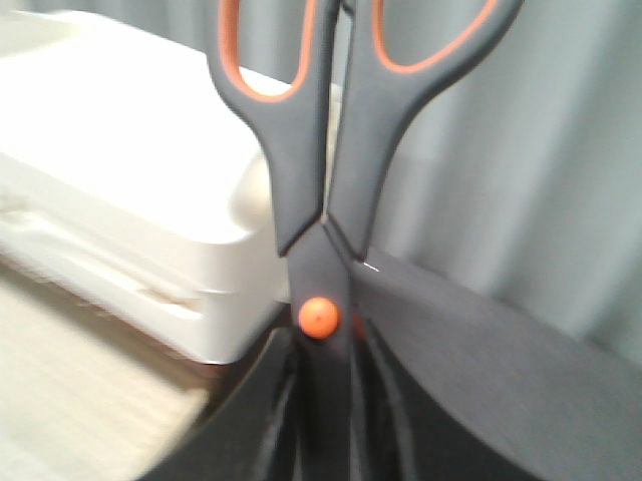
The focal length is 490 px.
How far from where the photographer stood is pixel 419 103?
0.10m

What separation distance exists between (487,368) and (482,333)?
0.06m

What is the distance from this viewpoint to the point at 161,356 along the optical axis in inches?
16.12

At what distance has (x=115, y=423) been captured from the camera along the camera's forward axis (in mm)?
365

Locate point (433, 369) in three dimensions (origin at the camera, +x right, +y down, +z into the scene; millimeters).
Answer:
(144, 175, 618)

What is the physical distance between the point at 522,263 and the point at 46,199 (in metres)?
0.56

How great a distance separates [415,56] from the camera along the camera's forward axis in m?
0.59

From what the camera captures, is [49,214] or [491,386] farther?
[491,386]

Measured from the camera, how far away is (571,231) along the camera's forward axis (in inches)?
24.03

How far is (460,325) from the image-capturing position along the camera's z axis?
2.256 feet

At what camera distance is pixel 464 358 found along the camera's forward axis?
0.64 metres

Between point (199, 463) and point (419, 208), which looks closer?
point (199, 463)

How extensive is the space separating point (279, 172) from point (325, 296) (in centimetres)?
2.9

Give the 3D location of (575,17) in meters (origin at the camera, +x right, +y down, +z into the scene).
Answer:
(0.258, -0.212, 0.499)

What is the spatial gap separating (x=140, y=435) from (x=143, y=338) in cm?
8.4

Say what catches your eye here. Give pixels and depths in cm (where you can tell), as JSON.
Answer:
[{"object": "scissors", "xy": [321, 180], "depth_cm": 11.0}, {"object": "white box", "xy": [121, 191]}]

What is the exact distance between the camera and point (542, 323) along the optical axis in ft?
2.36

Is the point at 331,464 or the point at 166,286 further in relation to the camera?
the point at 166,286
